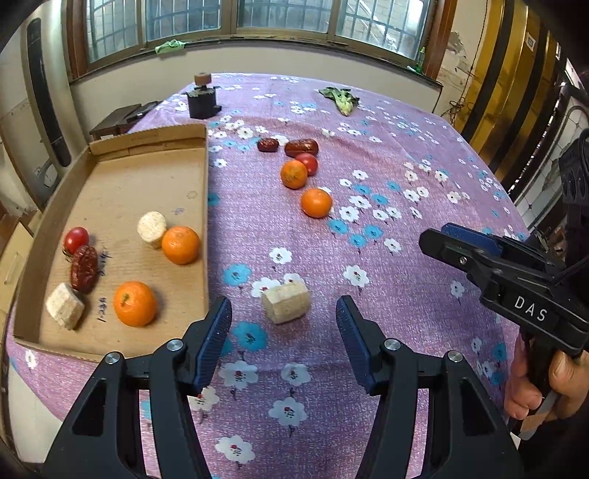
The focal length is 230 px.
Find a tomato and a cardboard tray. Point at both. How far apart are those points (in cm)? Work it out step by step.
Tomato: pixel (307, 163), depth: about 26.8 cm
Cardboard tray: pixel (147, 177), depth: about 24.9 cm
Offset in the image plane: about 20.6 cm
Depth offset = 26.8 - 24.9 = 1.9 cm
Distance = sqrt(offset in the image plane^2 + depth offset^2) = sqrt(20.6^2 + 1.9^2) = 20.7 cm
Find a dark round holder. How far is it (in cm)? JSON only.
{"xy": [201, 100], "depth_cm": 34.1}
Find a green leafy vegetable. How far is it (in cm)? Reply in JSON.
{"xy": [341, 98], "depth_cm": 45.3}
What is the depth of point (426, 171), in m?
0.320
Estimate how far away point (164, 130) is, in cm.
26.9
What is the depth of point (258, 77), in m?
0.581
